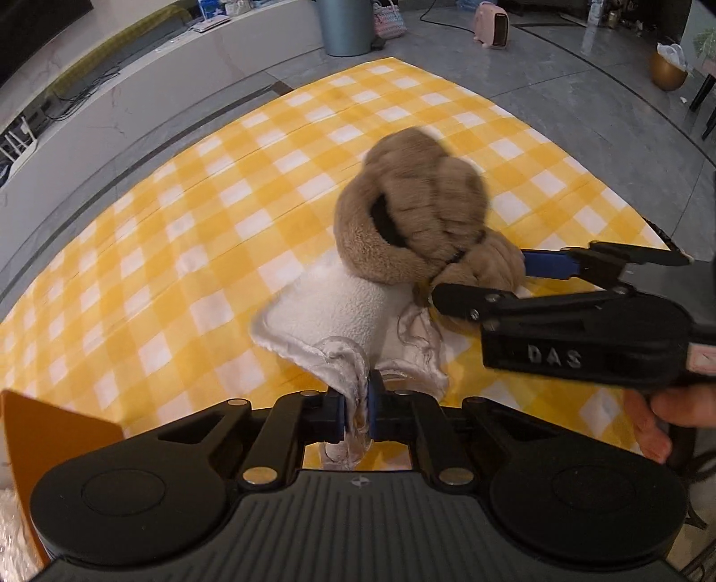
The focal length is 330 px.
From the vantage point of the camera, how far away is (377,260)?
163mm

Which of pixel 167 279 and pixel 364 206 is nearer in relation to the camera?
pixel 364 206

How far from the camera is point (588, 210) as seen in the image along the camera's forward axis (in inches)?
9.56

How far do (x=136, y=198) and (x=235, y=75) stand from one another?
122.9 cm

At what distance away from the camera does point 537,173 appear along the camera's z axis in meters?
0.27

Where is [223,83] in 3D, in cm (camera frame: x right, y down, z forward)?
(-58.5, -93.5, 114.5)

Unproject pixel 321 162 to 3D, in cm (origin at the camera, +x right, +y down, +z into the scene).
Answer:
(-3.4, -12.6, 29.0)

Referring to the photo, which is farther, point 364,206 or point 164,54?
point 164,54

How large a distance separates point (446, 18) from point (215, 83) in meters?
1.36

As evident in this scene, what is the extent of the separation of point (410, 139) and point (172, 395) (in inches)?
8.96

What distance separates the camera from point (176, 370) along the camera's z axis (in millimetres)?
216

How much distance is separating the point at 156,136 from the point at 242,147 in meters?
1.16

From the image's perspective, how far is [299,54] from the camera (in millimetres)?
1225

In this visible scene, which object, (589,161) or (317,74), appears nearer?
(589,161)

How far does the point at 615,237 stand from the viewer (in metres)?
0.23

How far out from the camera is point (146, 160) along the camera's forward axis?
101.0cm

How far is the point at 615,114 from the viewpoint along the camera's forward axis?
36.68 inches

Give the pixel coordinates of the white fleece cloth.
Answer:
(330, 308)
